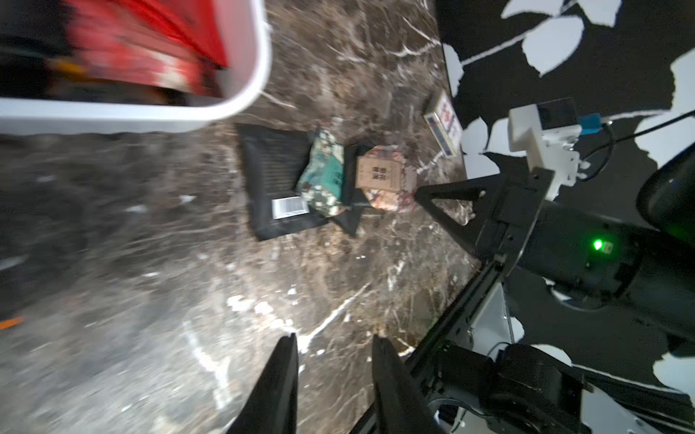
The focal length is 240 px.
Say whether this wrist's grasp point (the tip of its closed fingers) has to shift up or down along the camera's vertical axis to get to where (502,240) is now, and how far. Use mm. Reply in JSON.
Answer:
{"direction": "up", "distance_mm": 31}

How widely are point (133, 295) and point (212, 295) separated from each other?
0.149 ft

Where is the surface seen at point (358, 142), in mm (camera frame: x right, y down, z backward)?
(21, -75, -288)

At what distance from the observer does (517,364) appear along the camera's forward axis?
261 mm

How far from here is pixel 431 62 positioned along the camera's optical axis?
417mm

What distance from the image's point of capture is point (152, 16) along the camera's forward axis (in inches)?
5.05

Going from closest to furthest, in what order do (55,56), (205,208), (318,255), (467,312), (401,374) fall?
1. (401,374)
2. (55,56)
3. (205,208)
4. (318,255)
5. (467,312)

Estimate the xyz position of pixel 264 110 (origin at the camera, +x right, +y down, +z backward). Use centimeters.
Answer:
(-6.7, -8.3, -21.4)

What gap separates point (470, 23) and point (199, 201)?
22.84 inches

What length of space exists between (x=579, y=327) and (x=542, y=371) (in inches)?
14.98

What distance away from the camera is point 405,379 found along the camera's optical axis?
70mm

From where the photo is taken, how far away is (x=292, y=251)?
223 millimetres

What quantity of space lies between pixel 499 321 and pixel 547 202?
0.473 metres

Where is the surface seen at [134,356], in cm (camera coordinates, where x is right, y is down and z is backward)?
(-12.6, 8.3, -14.9)

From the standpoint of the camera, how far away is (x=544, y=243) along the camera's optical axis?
16.4 centimetres

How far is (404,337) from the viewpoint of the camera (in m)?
0.321

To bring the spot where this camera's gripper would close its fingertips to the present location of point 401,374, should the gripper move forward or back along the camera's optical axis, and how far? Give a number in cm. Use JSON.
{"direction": "back", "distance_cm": 2.3}

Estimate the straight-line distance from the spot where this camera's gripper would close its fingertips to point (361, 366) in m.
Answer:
0.206

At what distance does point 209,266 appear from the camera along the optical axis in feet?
0.583

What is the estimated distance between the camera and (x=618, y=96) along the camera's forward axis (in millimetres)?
375

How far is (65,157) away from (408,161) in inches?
13.13

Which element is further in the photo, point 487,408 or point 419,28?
point 419,28

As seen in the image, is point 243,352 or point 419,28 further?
point 419,28

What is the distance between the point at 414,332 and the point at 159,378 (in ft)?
0.948

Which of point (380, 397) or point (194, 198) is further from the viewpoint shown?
point (194, 198)

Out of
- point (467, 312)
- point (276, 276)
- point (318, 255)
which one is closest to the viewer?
point (276, 276)

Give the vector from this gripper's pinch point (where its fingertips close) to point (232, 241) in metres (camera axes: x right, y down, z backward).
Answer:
(-0.084, -0.028, -0.094)
